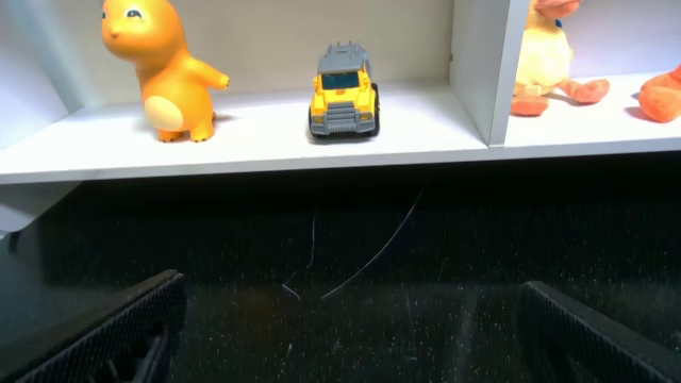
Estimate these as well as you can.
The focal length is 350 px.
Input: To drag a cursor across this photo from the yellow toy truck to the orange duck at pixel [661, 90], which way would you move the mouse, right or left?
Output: right
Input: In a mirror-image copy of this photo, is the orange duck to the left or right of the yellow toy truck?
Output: left
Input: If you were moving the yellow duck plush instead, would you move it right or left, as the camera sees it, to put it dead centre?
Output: left
